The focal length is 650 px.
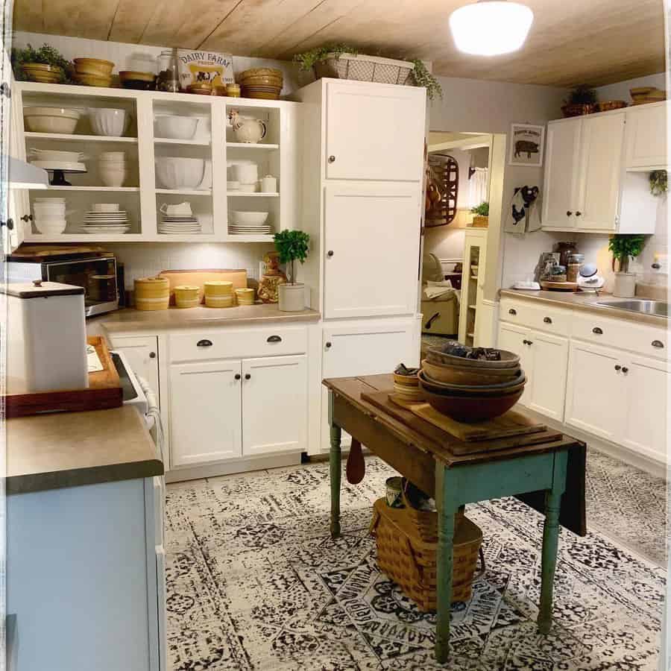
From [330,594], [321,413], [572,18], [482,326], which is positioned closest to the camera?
[330,594]

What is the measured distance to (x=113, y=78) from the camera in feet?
11.9

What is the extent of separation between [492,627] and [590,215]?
3138 mm

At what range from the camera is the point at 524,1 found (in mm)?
2881

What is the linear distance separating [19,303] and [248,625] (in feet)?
4.67

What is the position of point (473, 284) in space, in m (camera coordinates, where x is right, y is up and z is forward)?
(1.36, 0.50, 6.43)

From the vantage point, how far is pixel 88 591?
4.91ft

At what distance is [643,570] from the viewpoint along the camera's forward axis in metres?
2.80

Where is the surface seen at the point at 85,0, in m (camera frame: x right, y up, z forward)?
(-1.12, 1.50, 2.93)

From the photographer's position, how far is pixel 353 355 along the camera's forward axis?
3893 mm

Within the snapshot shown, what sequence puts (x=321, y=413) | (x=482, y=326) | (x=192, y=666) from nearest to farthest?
(x=192, y=666), (x=321, y=413), (x=482, y=326)

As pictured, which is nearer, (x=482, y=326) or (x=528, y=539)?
(x=528, y=539)

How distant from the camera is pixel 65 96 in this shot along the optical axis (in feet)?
11.4

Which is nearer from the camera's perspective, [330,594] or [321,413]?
[330,594]

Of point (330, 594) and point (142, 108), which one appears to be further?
point (142, 108)

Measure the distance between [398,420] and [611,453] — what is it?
7.94ft

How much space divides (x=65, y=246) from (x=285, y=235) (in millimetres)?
1211

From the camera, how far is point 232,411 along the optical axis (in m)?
3.65

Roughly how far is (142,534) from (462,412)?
1068 mm

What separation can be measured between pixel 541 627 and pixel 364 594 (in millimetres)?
677

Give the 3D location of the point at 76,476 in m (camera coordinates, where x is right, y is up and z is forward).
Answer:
(-0.58, -0.31, 1.46)

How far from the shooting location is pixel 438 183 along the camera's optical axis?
858 centimetres

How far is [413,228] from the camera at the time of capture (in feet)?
12.8
